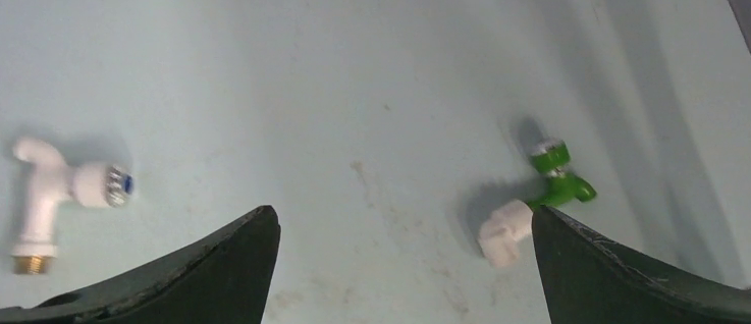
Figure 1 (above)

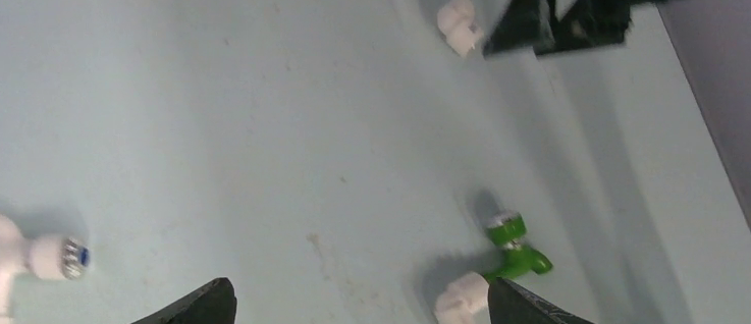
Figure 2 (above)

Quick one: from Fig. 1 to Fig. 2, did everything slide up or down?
Down.
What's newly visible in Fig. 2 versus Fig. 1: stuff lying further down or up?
Up.
